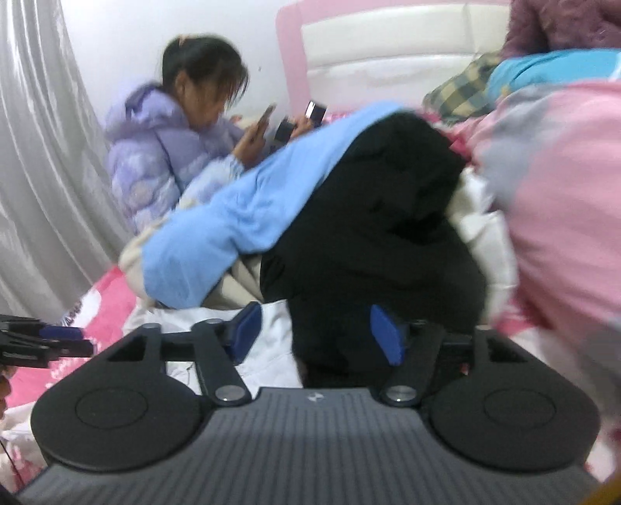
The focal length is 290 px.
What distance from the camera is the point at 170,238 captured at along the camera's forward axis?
28.7cm

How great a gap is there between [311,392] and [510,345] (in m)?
0.064

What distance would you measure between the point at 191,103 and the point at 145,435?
2.006 feet

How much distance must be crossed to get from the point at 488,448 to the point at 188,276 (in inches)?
11.95

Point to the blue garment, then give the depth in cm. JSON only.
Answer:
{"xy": [237, 218], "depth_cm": 30.1}

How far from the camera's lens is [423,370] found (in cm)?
6.8

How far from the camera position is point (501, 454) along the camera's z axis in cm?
3.6

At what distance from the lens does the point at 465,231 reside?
0.231 meters

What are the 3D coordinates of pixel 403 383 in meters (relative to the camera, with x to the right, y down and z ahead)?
(0.021, 0.030, 0.063)

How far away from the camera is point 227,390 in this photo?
0.198 ft

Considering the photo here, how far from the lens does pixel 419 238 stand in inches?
9.50

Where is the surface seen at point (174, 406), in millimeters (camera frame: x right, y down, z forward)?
(-30, 31, 51)

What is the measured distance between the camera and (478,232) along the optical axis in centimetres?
22.3

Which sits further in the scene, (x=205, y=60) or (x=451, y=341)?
(x=205, y=60)

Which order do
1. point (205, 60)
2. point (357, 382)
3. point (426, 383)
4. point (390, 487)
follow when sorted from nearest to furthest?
1. point (390, 487)
2. point (426, 383)
3. point (357, 382)
4. point (205, 60)

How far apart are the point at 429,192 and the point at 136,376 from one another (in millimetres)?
254

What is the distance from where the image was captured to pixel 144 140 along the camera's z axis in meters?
0.461

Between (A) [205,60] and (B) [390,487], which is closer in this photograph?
(B) [390,487]
